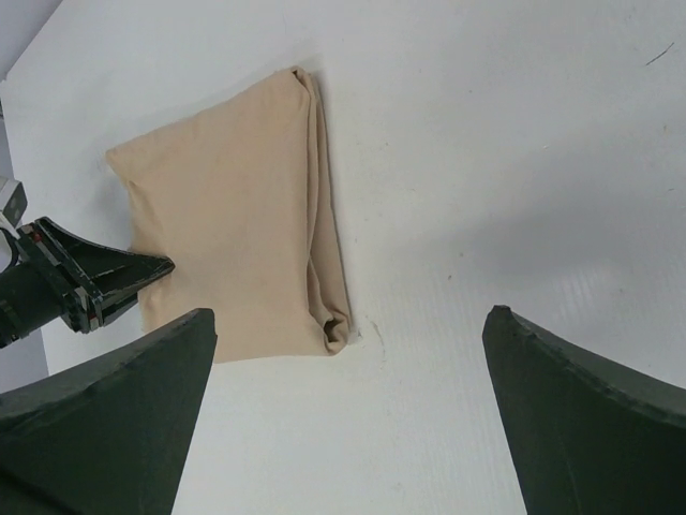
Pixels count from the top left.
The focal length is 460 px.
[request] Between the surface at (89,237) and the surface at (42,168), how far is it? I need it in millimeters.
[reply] approximately 165 millimeters
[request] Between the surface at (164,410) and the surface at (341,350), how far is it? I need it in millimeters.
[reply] approximately 251 millimeters
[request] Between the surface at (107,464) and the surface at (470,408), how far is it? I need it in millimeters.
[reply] approximately 252 millimeters
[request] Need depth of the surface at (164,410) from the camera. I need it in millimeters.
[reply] approximately 108 millimeters
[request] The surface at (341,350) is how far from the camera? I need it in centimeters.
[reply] approximately 35.3 centimeters
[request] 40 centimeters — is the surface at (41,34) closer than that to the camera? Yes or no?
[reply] no
